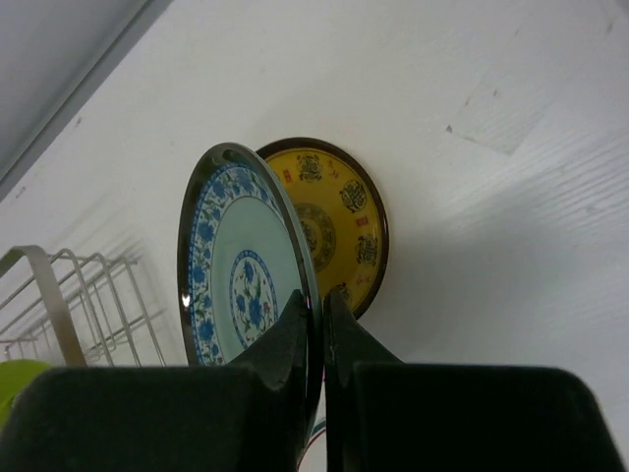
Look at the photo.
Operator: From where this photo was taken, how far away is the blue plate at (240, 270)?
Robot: 19.4 centimeters
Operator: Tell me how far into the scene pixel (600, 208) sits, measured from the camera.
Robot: 21.3 centimeters
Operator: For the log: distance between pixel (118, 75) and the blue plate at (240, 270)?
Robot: 32.8 centimeters
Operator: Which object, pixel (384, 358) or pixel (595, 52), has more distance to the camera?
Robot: Pixel (595, 52)
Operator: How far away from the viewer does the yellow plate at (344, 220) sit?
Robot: 27.5 centimeters
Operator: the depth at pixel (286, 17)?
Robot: 30.3 centimeters
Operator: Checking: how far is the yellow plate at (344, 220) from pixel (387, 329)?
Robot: 8.4 centimeters
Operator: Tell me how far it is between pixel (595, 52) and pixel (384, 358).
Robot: 22.8 centimeters
